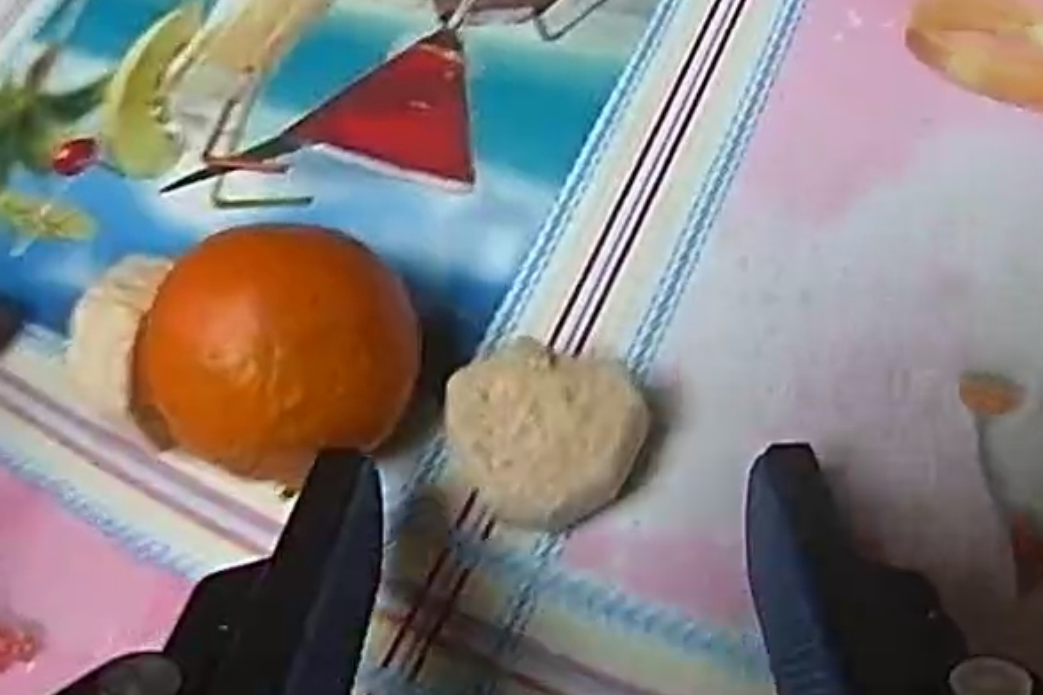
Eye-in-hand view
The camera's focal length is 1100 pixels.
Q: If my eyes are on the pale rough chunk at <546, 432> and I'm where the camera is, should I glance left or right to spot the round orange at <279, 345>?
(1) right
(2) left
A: (2)
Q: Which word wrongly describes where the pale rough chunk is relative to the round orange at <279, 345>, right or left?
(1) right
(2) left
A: (2)
